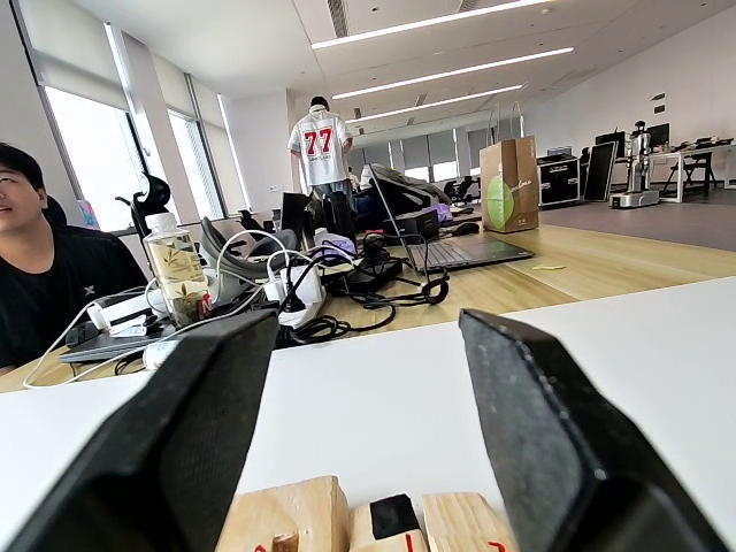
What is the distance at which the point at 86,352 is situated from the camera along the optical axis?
55.5 cm

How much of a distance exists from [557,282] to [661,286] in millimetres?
132

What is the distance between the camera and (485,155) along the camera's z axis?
3.823ft

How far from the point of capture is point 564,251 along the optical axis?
0.741 meters

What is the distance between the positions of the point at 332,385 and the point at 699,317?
37.5cm

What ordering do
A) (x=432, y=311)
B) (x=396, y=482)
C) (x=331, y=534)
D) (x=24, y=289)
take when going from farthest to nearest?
(x=24, y=289)
(x=432, y=311)
(x=396, y=482)
(x=331, y=534)

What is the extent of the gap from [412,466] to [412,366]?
0.136 metres

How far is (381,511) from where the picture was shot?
178 mm

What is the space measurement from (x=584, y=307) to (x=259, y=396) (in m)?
0.441

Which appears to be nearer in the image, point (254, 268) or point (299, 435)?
point (299, 435)

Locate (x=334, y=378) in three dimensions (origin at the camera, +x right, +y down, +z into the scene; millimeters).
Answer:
(-35, 86, 360)

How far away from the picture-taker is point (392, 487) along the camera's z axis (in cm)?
21.6

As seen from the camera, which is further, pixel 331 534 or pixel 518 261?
pixel 518 261

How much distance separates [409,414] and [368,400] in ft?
0.145

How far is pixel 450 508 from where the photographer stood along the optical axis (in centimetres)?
17.1

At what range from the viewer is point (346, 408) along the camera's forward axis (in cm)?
30.5

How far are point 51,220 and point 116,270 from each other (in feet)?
0.673

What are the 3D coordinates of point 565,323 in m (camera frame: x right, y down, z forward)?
(0.221, 0.031, 0.391)

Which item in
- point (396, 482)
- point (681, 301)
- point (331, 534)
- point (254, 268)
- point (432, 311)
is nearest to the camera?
point (331, 534)

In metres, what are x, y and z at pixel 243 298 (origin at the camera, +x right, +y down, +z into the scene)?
(-0.233, 0.004, 0.655)

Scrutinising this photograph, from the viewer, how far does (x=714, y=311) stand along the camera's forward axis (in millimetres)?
357

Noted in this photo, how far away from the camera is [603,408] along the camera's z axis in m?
0.057

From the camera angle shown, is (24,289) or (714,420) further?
(24,289)
